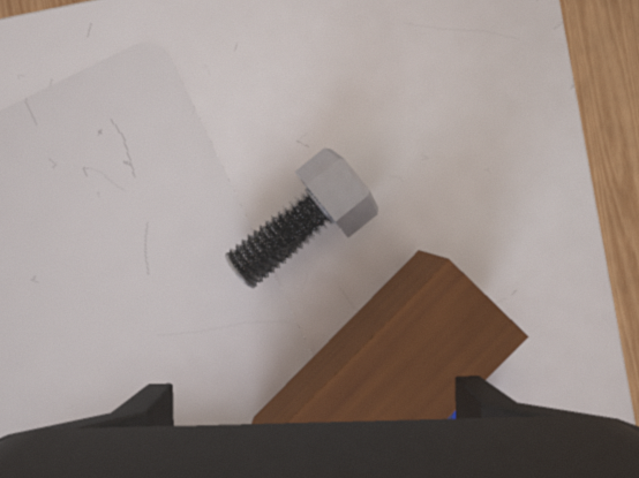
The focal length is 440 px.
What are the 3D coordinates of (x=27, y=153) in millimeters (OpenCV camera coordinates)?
(-135, -39, 201)

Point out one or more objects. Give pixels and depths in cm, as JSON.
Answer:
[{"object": "block", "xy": [401, 351], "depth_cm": 15.3}, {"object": "bolt", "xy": [293, 227], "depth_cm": 17.8}]

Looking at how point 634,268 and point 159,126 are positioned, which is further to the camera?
point 634,268

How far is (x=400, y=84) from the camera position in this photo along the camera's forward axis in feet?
0.65

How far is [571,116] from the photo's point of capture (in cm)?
19.8

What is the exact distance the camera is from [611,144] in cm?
96.6

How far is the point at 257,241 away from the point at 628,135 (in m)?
1.07

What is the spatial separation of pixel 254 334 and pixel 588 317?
0.501ft

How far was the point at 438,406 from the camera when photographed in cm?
15.4

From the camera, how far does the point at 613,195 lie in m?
0.97

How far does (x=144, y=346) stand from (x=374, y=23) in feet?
0.60

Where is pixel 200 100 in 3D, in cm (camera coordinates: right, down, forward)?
(-5.5, -6.3, 20.0)

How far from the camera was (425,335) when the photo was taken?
0.501 feet

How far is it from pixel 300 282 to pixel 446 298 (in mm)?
73

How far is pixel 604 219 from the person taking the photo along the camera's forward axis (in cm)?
97.2

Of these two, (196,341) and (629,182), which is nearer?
(196,341)

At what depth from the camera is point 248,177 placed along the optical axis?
0.20 m
